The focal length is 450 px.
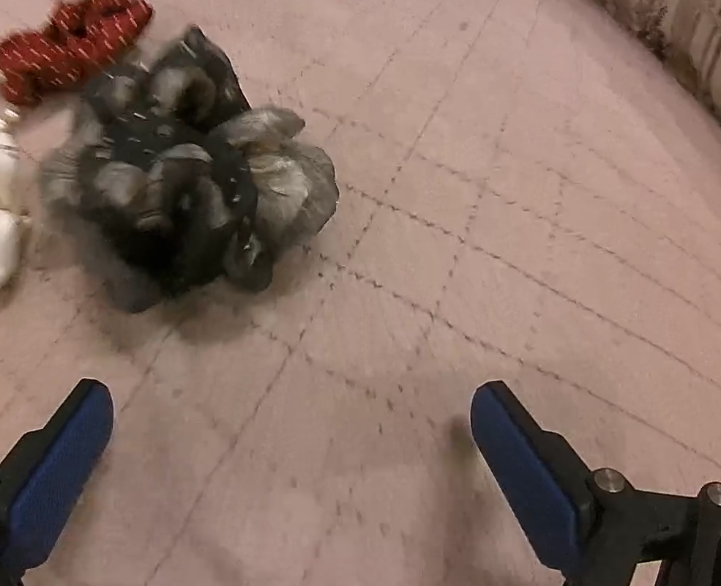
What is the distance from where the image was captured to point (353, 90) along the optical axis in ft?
0.674

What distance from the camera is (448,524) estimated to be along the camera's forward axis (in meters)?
0.117

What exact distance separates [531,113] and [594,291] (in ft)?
0.364

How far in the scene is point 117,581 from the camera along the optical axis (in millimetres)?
93

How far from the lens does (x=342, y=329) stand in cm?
14.3

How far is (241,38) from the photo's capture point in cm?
21.8

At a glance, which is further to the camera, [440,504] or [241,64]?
[241,64]

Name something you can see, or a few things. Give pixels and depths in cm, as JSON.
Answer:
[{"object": "grey scrunchie", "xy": [192, 182], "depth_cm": 10.8}]

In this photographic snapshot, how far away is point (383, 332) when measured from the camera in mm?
145

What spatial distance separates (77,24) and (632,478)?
32.6 cm

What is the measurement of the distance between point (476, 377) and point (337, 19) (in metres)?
0.224

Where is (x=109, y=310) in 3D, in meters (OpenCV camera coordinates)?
(-0.083, 0.007, 0.133)

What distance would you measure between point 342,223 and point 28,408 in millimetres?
128

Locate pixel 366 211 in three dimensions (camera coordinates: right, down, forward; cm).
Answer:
(0.2, -3.1, 16.9)

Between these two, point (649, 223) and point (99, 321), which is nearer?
point (99, 321)

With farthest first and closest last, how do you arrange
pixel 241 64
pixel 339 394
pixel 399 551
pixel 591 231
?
pixel 241 64, pixel 591 231, pixel 339 394, pixel 399 551

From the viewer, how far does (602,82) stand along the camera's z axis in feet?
0.857

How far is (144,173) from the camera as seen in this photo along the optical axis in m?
0.105
